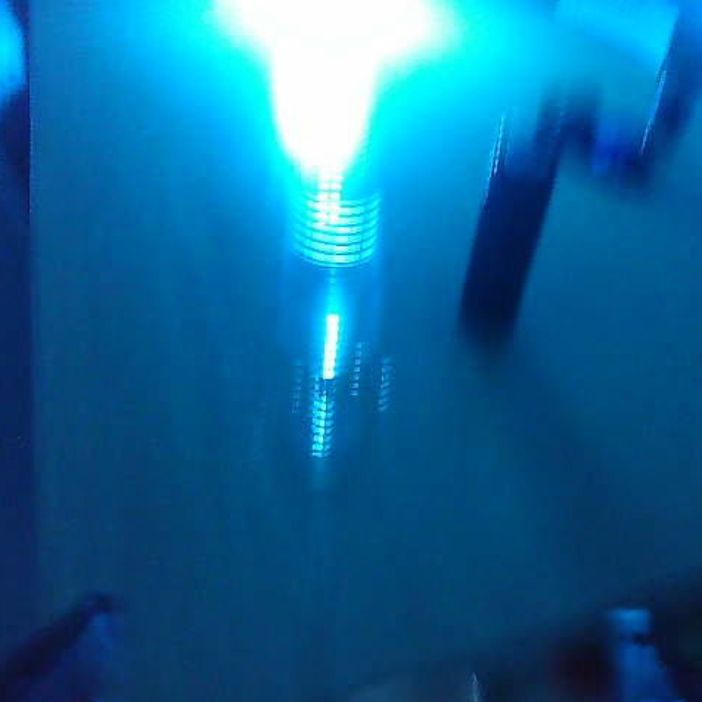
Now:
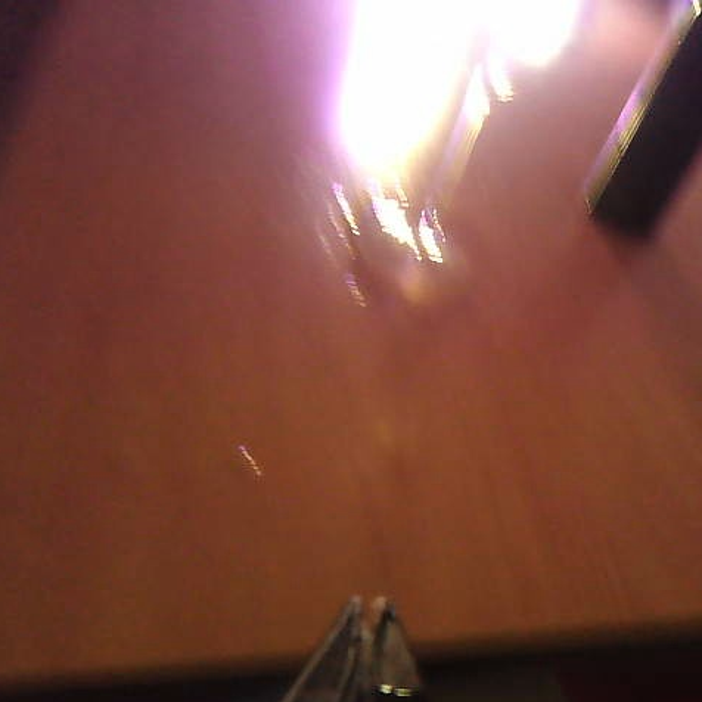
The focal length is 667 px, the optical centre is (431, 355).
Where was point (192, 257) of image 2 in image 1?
[187, 524]
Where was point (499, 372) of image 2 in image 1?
[400, 540]
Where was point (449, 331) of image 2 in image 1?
[363, 517]
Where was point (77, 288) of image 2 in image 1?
[125, 580]
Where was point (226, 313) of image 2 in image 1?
[216, 563]
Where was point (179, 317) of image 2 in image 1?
[188, 579]
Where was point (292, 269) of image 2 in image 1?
[252, 505]
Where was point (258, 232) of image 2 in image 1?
[225, 481]
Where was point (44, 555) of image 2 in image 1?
out of view
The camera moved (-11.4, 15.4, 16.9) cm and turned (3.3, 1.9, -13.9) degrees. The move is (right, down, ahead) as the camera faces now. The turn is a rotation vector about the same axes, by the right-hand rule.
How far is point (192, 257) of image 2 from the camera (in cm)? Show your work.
Match in image 1: (187, 524)
Lens distortion: small
Without the rotation = (187, 524) rotated by (-3.3, -1.9, 13.9) degrees = (119, 499)
Parallax in y = 499 - 257 = 242 px
Pixels from centre = 499 - 355 = 144 px
Depth = (focal length * move down - pixels from centre * move ahead) / parallax = (667 * 15.4 - 144 * 16.9) / 242 = (10271.8 - 2433.6) / 242 = 7838.2 / 242 = 32.4 cm
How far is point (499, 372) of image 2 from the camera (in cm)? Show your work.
Match in image 1: (400, 540)
Lens distortion: small
Without the rotation = (400, 540) rotated by (-3.3, -1.9, 13.9) degrees = (328, 566)
Parallax in y = 566 - 372 = 194 px
Pixels from centre = 566 - 355 = 211 px
Depth = (focal length * move down - pixels from centre * move ahead) / parallax = (667 * 15.4 - 211 * 16.9) / 194 = (10271.8 - 3565.9) / 194 = 6705.9 / 194 = 34.6 cm
